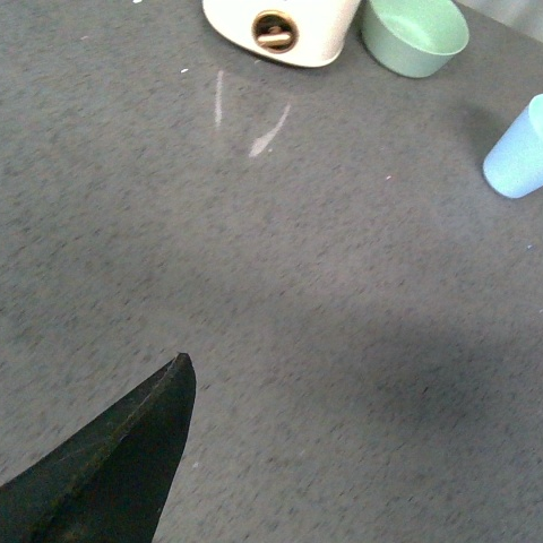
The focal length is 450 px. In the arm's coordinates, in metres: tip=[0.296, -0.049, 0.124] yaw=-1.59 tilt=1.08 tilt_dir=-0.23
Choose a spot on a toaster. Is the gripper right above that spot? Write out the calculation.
Toaster: pixel (299, 33)
Where the gripper would land: (213, 470)
Offset right in the picture ≈ 0.013 m
Offset up in the picture ≈ 0.336 m
Picture right, in the arm's axes = (cos(yaw), sin(yaw)) = (cos(-1.59), sin(-1.59)) = (-0.019, -1.000)
Picture up, in the arm's axes = (-sin(yaw), cos(yaw)) = (1.000, -0.019)
Move = offset right × picture right + offset up × picture up = 0.013 × (-0.019, -1.000) + 0.336 × (1.000, -0.019) = (0.336, -0.019) m
Goal = tip + move = (0.296, -0.049) + (0.336, -0.019) = (0.632, -0.068) m
Length of the move = √(0.336² + (-0.019)²) = 0.337 m
Lined up (within 0.02 m)? 0.337 ≥ 0.02, so no
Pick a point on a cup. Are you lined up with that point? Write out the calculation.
Cup: pixel (537, 146)
Where the gripper would land: (213, 470)
Offset right in the picture ≈ 0.221 m
Offset up in the picture ≈ 0.258 m
Picture right, in the arm's axes = (cos(yaw), sin(yaw)) = (cos(-1.59), sin(-1.59)) = (-0.019, -1.000)
Picture up, in the arm's axes = (-sin(yaw), cos(yaw)) = (1.000, -0.019)
Move = offset right × picture right + offset up × picture up = 0.221 × (-0.019, -1.000) + 0.258 × (1.000, -0.019) = (0.254, -0.226) m
Goal = tip + move = (0.296, -0.049) + (0.254, -0.226) = (0.550, -0.275) m
Length of the move = √(0.254² + (-0.226)²) = 0.340 m
Lined up (within 0.02 m)? 0.340 ≥ 0.02, so no
